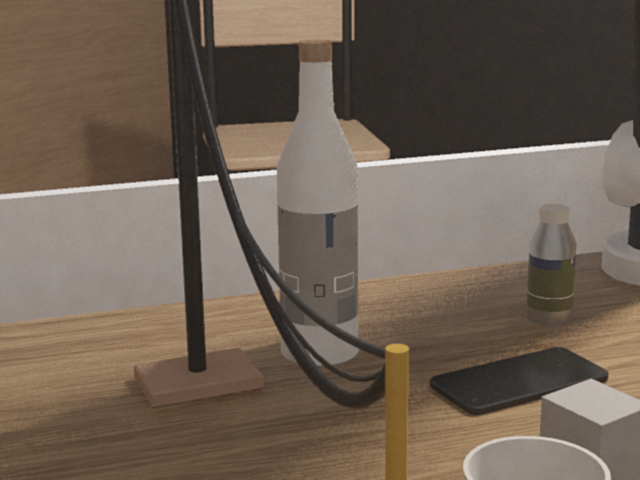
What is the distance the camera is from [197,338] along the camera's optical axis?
3.314ft

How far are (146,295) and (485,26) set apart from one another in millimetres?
2441

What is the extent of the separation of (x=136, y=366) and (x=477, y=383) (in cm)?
31.2

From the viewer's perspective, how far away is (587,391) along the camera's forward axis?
33.09 inches

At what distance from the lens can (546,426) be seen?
83.5cm

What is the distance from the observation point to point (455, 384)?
100.4 cm

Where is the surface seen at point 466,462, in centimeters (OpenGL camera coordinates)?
(9.2, -14.0, -70.6)

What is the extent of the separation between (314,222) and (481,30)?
265.1cm

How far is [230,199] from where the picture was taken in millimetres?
852

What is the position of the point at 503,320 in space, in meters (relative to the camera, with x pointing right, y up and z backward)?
(0.191, -0.084, -1.172)

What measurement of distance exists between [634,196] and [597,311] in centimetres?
15.3

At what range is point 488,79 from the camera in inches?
140.76

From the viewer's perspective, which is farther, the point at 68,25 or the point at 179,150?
the point at 68,25

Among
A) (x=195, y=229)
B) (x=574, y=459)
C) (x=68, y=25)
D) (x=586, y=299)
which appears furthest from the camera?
(x=68, y=25)

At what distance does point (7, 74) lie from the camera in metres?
3.676

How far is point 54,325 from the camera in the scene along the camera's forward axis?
117.6 centimetres

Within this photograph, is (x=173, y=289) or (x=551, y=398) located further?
(x=173, y=289)
